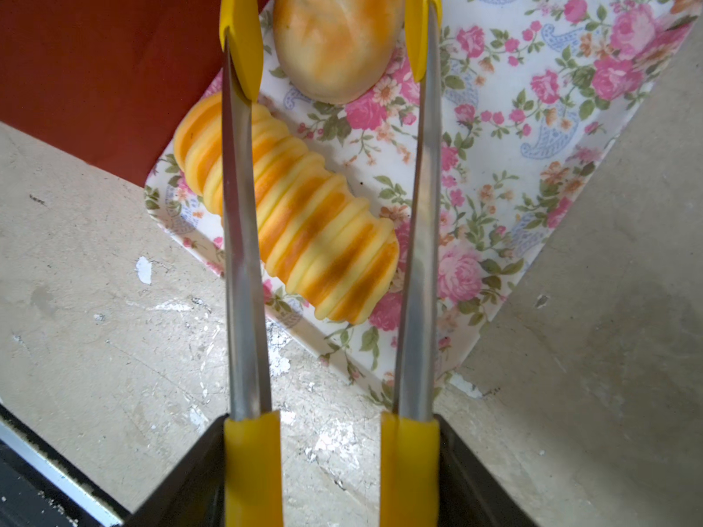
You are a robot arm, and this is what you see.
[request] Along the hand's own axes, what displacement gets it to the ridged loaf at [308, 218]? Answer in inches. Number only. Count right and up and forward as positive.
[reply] [-0.4, 1.6, 3.1]
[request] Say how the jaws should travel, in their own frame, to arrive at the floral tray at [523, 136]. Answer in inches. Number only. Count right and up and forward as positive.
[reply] [4.7, 2.8, 5.3]
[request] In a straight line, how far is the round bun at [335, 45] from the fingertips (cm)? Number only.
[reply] 16.2
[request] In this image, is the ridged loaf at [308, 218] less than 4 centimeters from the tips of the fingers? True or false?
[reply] False.
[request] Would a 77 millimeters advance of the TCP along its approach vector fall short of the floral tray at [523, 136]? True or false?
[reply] True.
